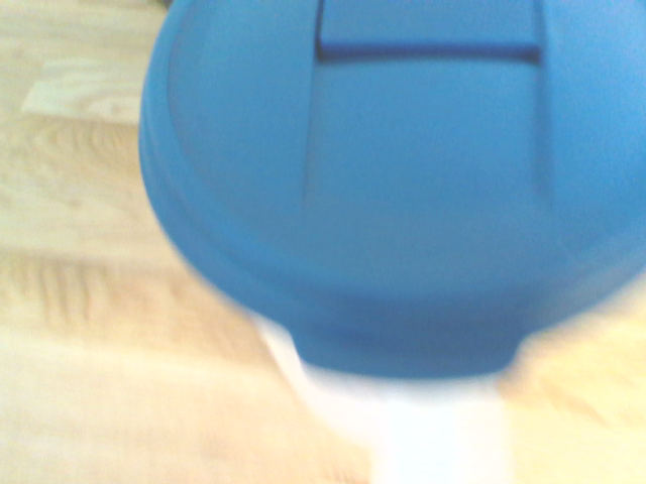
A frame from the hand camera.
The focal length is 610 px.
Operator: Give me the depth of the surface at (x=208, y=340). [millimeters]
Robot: 330mm
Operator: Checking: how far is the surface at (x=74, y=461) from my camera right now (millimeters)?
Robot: 305mm
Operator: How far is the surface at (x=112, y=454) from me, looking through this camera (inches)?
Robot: 12.1in
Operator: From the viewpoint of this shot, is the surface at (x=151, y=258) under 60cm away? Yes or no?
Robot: yes
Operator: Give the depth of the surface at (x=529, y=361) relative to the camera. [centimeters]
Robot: 31.3cm
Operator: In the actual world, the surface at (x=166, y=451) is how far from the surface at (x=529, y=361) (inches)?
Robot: 7.4in
